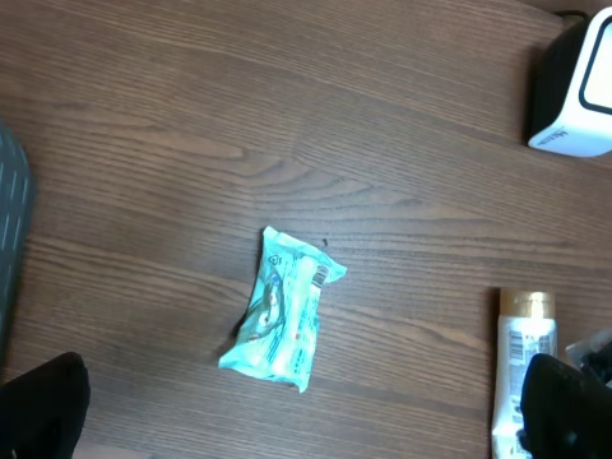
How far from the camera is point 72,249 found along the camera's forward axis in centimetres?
35.5

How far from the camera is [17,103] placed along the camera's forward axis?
35.7 centimetres

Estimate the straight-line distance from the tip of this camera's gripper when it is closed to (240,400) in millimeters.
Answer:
306

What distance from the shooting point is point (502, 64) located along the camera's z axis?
45.6 cm

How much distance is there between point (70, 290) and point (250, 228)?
164 millimetres

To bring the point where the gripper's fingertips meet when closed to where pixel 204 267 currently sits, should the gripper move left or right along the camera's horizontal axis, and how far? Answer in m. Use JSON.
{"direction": "left", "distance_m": 0.090}

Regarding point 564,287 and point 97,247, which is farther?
point 564,287

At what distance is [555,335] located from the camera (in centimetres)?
40.8

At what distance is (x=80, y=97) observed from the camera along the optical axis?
0.37 metres

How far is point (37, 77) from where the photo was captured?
1.188 feet

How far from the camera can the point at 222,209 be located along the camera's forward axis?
383mm

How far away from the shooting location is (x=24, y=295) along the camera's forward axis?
0.34 m

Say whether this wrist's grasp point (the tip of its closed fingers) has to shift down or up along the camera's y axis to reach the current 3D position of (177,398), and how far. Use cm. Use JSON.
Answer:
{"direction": "down", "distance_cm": 11.4}

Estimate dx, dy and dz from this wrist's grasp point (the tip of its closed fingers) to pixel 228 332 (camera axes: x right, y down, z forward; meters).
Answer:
(-0.068, 0.059, 0.279)

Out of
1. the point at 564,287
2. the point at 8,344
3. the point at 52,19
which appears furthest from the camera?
the point at 564,287

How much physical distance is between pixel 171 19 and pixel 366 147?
0.22m

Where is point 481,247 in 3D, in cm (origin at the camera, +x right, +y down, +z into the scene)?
(18.1, 1.9, 43.1)

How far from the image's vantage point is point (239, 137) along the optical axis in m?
0.39

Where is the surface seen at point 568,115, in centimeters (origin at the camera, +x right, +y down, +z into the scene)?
(25.0, -10.9, 39.6)

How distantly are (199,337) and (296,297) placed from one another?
9.6cm

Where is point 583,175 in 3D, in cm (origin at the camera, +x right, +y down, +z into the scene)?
(31.0, -6.1, 46.4)

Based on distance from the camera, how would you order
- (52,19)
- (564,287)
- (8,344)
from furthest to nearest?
1. (564,287)
2. (52,19)
3. (8,344)

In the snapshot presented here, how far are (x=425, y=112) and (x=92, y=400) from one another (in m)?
0.42

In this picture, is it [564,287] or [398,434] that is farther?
[564,287]

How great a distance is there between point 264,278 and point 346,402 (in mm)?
142

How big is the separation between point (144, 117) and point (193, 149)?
52mm

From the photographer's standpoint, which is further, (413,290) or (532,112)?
(532,112)
